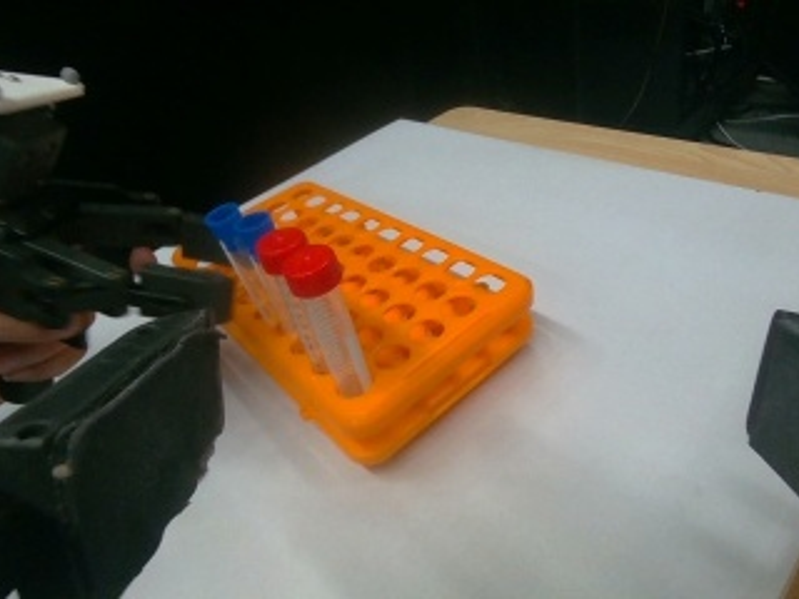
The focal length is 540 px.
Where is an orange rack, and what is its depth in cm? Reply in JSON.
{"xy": [438, 303], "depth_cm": 28.3}
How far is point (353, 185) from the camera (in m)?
0.528
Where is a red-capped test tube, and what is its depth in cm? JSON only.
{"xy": [313, 268], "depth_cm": 19.6}
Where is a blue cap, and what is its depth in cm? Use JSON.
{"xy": [255, 225], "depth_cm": 22.9}
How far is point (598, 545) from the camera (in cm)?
21.9
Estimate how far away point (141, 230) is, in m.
0.280
